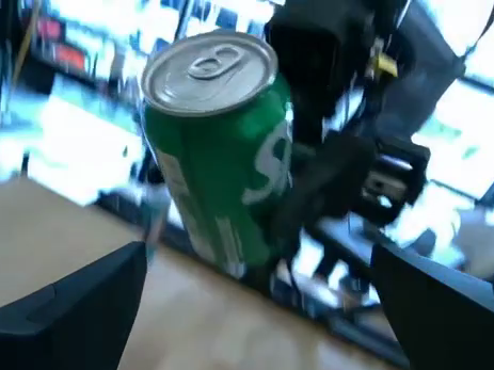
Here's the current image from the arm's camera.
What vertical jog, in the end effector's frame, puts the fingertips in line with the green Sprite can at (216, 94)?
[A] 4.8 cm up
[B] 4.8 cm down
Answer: [A] 4.8 cm up
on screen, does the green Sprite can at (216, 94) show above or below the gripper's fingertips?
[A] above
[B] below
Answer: [A] above
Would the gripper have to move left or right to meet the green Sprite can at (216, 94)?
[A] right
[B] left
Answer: [B] left
